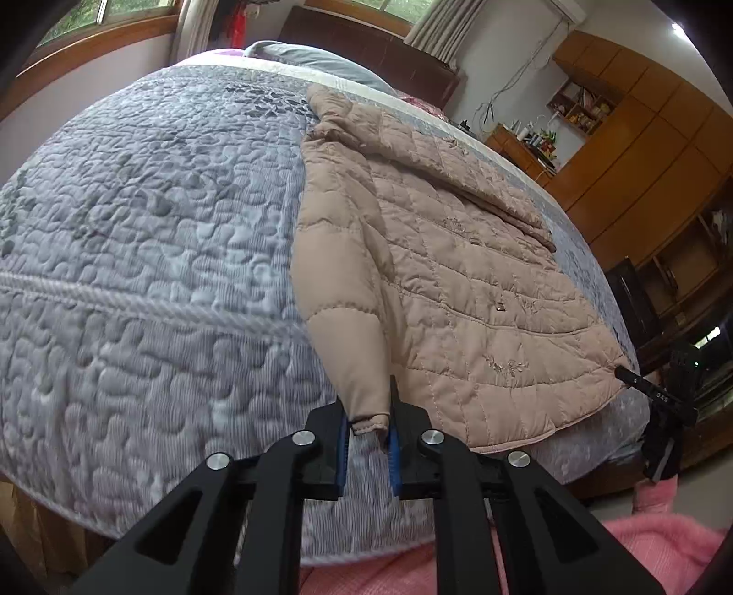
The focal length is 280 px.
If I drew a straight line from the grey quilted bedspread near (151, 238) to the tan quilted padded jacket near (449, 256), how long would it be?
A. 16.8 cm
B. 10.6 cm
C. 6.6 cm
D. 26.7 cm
D
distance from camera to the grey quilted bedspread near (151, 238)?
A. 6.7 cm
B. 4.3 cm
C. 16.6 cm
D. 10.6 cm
C
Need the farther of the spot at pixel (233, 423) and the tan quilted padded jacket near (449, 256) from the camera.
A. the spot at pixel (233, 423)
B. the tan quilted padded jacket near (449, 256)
B
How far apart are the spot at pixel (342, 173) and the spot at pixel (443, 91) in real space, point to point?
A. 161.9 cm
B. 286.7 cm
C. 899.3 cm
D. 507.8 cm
B
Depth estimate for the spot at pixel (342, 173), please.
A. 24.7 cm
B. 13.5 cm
A
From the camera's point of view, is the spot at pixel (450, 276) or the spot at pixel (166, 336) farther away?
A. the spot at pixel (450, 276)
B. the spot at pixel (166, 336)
A
